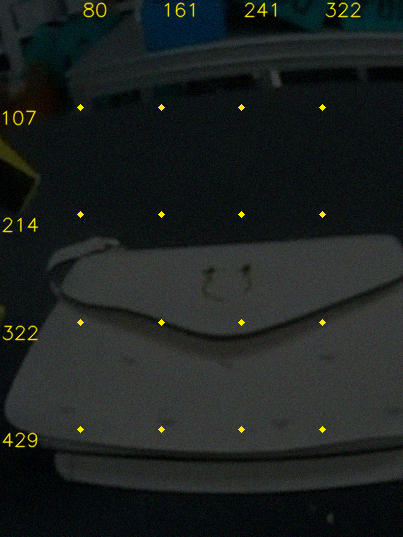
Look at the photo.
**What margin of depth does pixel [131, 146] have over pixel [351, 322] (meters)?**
by 0.290 metres

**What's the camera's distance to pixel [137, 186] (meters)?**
0.401 metres from the camera.

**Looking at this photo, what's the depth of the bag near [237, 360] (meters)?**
0.181 metres from the camera.

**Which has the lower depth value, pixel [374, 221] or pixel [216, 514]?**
Should be pixel [216, 514].

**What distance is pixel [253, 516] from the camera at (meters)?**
Maybe 0.171 metres.

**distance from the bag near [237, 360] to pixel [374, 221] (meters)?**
Approximately 0.188 metres.

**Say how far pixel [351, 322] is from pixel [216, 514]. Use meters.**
My estimate is 0.112 metres.

